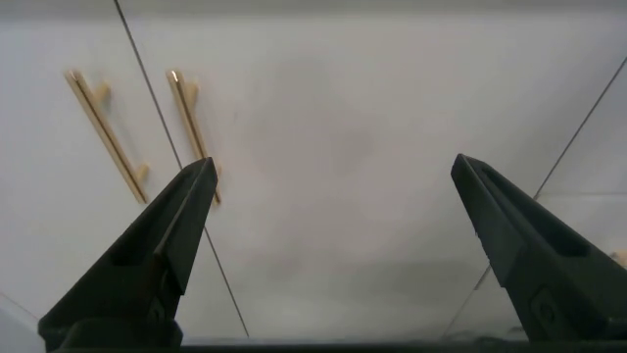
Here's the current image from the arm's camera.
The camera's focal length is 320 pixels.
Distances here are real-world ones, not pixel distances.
**Question:** Tell me the distance between the spot at pixel (185, 320) and the spot at pixel (451, 304).
**Answer:** Around 507 millimeters.

**Question:** How much farther into the scene does the spot at pixel (370, 150) lie than the spot at pixel (89, 15)?
**Answer:** Around 84 millimeters.

**Question:** what is distance between the spot at pixel (393, 241) and the spot at pixel (267, 137)
**Answer:** Around 220 millimeters.

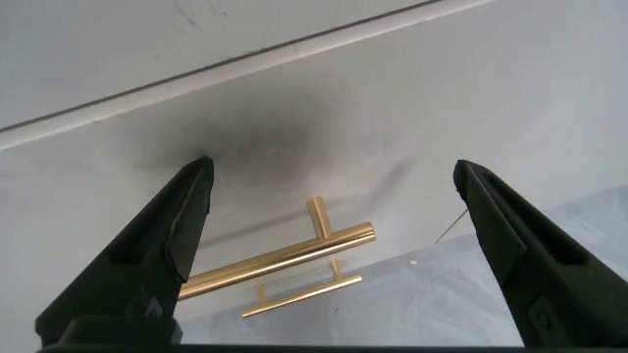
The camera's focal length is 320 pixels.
**Question:** Tell me the distance between the spot at pixel (343, 316) and the spot at pixel (296, 324).
**Answer:** Around 85 millimeters.

**Question:** what is distance between the spot at pixel (318, 313) and the spot at pixel (287, 315)
**Answer:** Around 55 millimeters.

